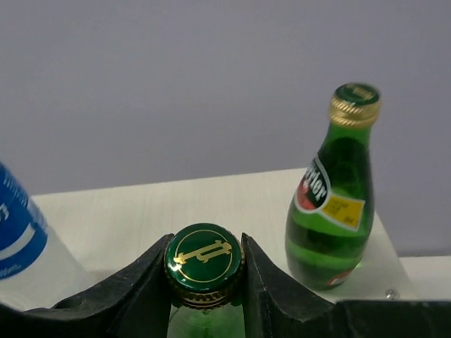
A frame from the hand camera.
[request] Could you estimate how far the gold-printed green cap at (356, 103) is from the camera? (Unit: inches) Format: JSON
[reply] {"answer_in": 7.3}
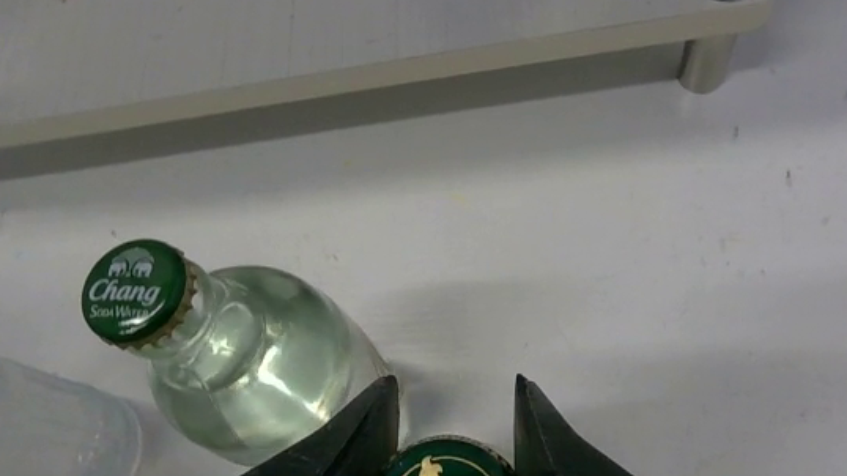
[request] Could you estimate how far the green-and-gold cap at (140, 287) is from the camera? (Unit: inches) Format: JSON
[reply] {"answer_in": 5.8}
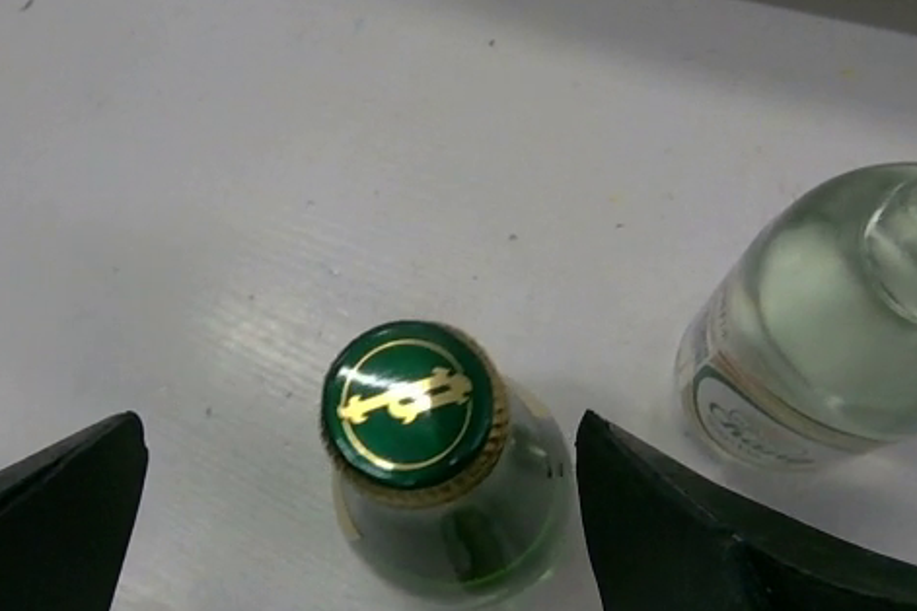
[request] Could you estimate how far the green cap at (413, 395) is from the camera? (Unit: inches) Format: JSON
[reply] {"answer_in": 4.2}
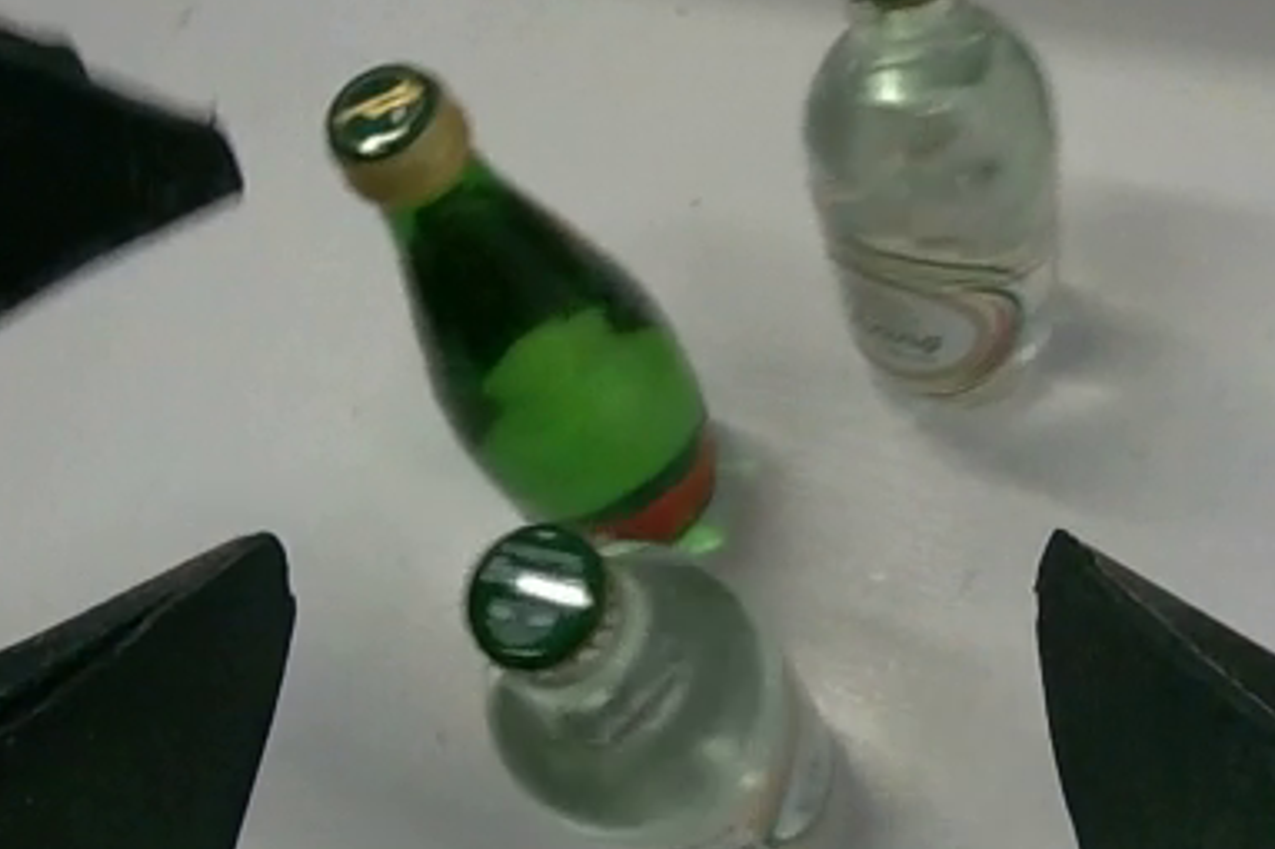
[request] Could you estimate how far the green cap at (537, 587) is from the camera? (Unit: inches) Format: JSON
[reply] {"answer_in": 9.0}
